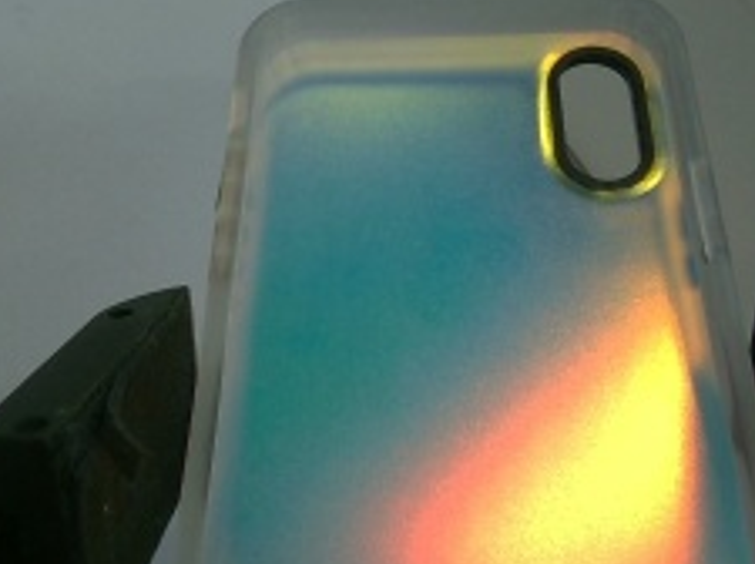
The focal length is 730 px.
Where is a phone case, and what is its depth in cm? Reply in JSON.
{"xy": [481, 538], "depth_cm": 7.8}
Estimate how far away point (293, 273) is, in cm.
9.4
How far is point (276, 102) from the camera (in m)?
0.109
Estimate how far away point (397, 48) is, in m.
0.116
